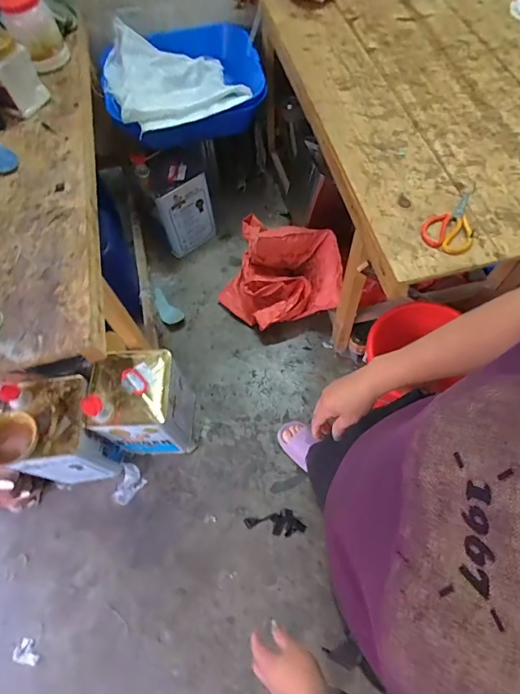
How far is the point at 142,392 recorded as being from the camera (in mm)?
1148

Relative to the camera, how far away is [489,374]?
0.789 ft

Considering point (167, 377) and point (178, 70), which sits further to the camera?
point (178, 70)

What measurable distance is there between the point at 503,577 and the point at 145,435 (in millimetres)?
1118

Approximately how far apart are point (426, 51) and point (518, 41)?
0.27m

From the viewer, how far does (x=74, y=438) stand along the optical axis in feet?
3.60

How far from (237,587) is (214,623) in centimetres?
11.3

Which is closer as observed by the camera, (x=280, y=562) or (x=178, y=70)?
(x=280, y=562)

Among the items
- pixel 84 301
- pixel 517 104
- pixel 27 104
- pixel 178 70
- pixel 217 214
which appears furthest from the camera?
pixel 217 214

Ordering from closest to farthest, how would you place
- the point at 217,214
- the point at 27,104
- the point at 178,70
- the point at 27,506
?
1. the point at 27,104
2. the point at 27,506
3. the point at 178,70
4. the point at 217,214

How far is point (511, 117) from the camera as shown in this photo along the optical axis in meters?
1.05

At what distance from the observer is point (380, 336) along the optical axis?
4.157ft

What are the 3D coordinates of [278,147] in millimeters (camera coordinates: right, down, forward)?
(89, -944, 1855)

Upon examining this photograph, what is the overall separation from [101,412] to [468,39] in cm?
163.3

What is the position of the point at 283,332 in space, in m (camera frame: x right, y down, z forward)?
(0.096, -0.058, 1.593)

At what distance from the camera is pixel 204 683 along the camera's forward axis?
3.634ft

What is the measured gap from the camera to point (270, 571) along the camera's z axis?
122.9 cm

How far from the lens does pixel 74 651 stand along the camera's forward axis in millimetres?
1155

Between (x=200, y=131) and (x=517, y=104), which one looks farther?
(x=200, y=131)

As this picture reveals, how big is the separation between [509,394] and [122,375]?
3.595 feet

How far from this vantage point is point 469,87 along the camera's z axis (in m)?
1.15

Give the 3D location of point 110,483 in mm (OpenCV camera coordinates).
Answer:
(-517, 472, 1355)

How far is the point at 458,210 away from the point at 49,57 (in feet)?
4.58
